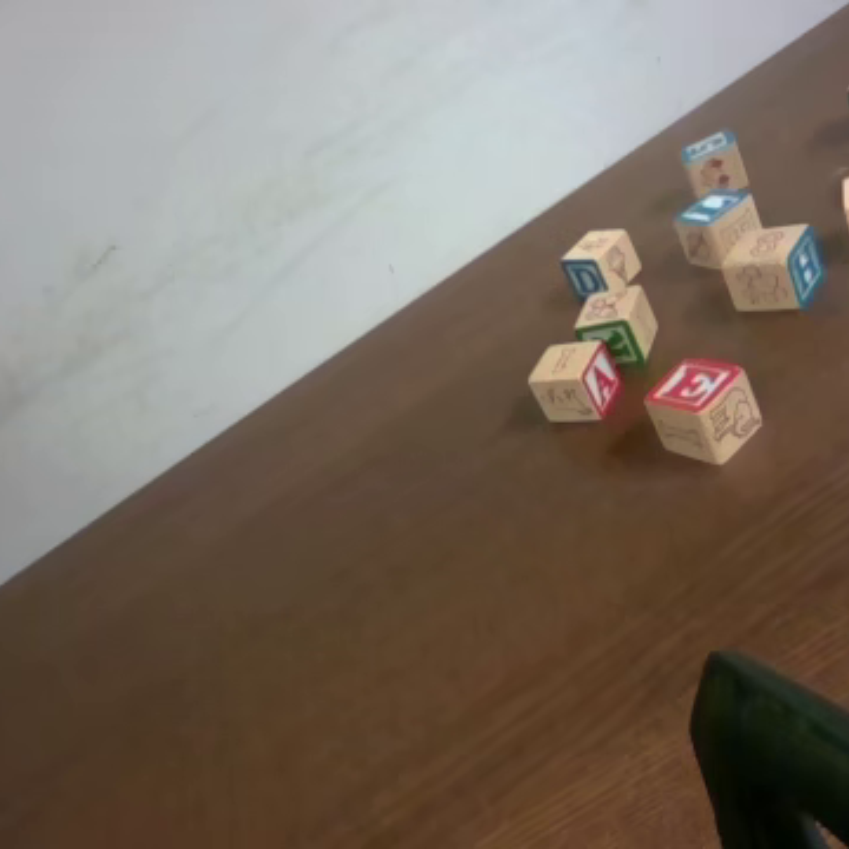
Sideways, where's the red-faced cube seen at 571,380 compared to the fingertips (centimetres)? 12.1 centimetres right to line up with the red-faced cube seen at 571,380.
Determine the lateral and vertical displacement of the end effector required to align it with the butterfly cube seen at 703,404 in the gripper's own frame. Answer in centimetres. Aligning the claw with the butterfly cube seen at 703,404 in the tool frame takes 15.4 centimetres right and 5.6 centimetres down.
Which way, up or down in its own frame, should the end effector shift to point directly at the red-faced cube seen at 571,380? For pointing at the red-faced cube seen at 571,380, the required vertical shift in the gripper frame is down.
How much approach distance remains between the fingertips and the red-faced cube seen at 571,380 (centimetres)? Around 27.7 centimetres forward.
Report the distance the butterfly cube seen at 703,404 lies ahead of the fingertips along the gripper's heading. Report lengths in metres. Still 0.212 metres.
